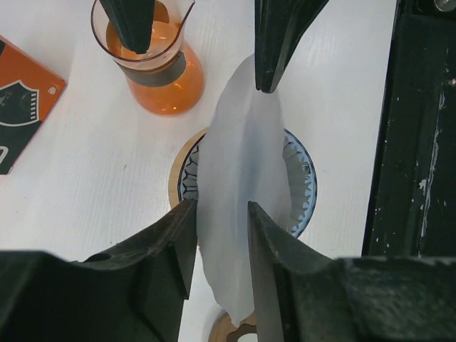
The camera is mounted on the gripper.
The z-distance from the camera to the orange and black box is 0.291 m.
